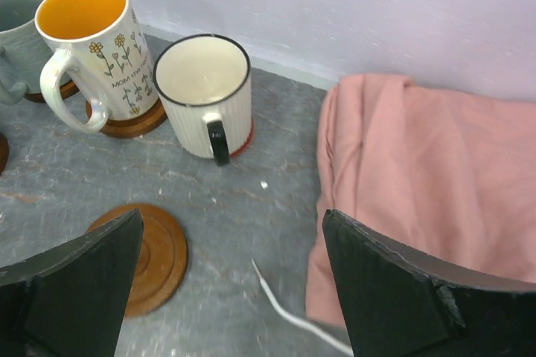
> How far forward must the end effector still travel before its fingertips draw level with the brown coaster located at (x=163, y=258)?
about 0.052m
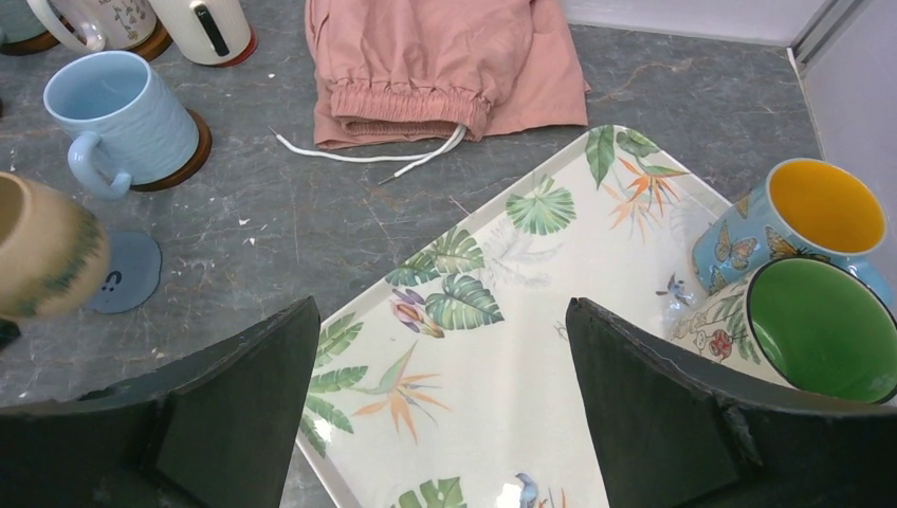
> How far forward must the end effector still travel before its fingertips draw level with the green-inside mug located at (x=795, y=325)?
about 0.103m
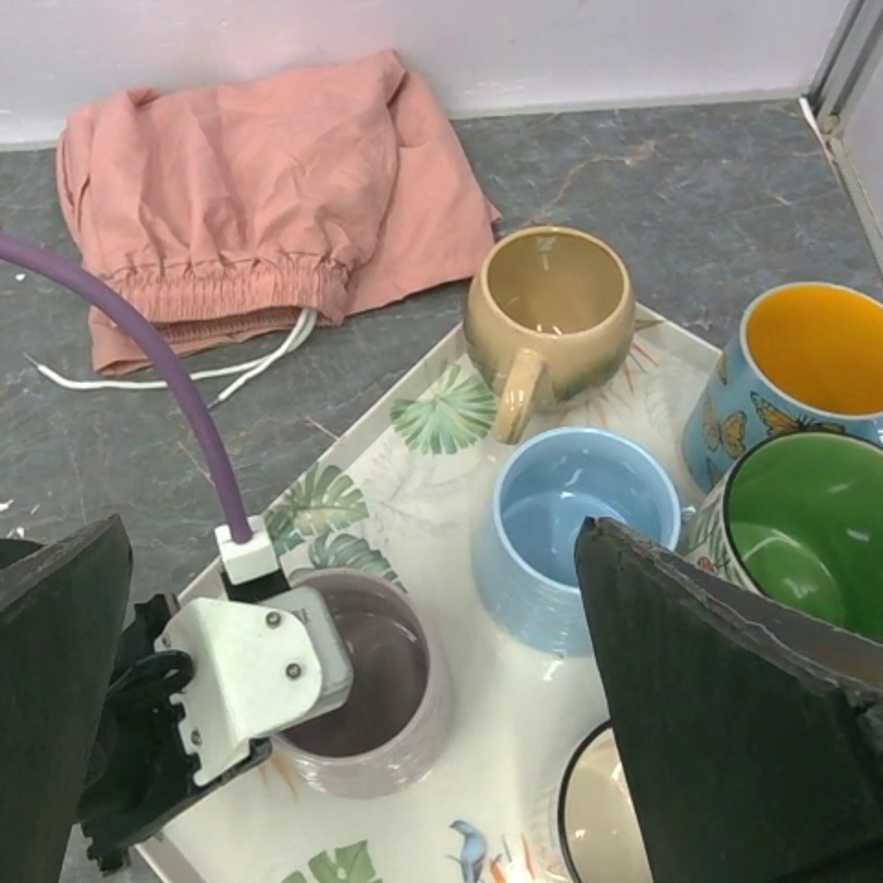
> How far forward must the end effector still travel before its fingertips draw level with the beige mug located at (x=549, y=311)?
about 0.306m
